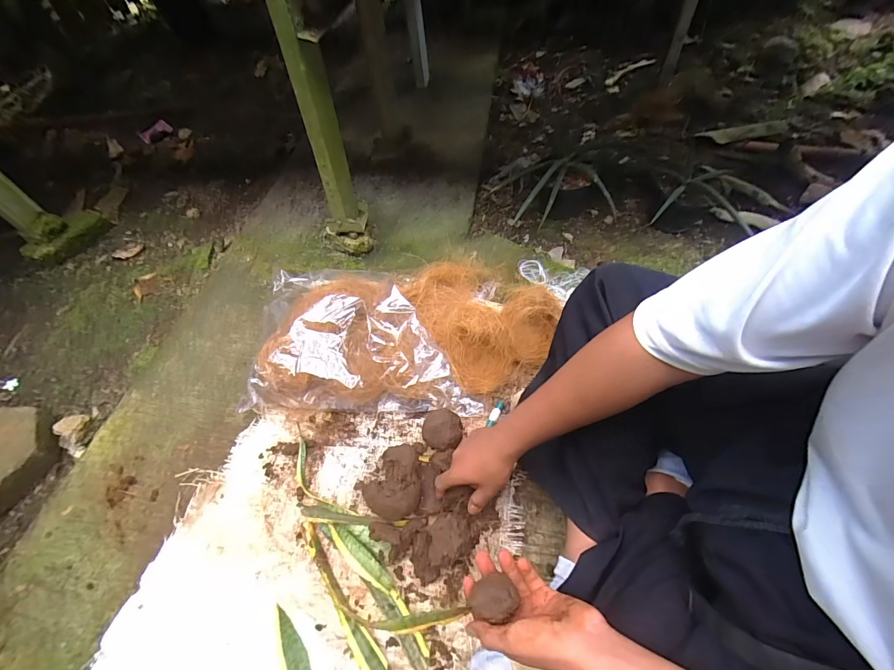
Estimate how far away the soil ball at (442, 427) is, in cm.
65.0
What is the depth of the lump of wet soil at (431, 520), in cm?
58.2
